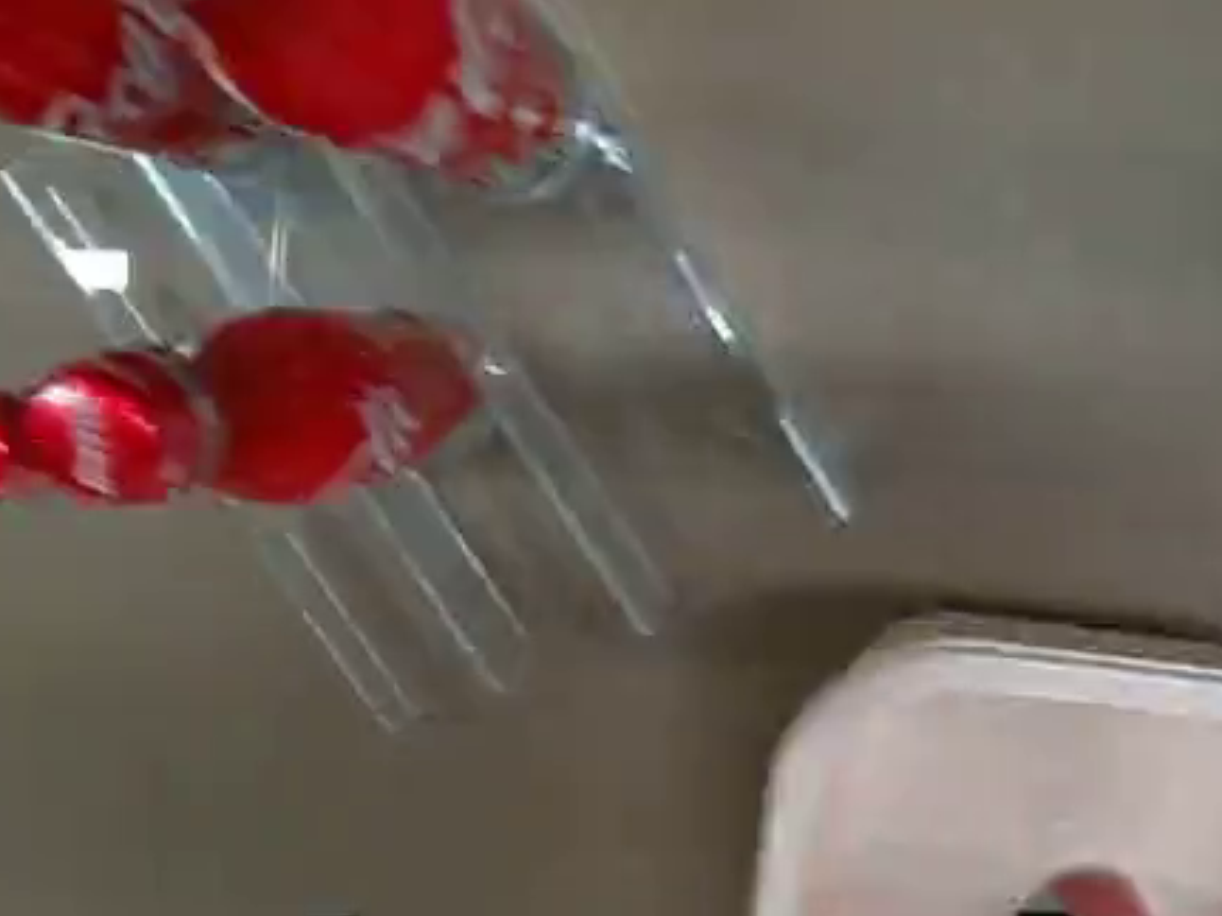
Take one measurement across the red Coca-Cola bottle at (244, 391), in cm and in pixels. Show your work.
Actual size ≈ 4.4 cm
Opposite edges: (227, 327), (274, 500)
Apparent size = √((274 - 227)² + (500 - 327)²) = 179 px
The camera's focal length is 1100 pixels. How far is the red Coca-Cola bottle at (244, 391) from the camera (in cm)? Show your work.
Distance = focal length · actual size / apparent size = 1100 · 4.4 / 179 = 27.0 cm
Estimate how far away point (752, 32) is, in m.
0.444
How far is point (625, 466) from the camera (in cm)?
48.4
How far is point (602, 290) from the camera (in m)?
0.470
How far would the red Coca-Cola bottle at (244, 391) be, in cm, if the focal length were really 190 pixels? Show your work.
Distance = focal length · actual size / apparent size = 190 · 4.4 / 179 = 4.7 cm
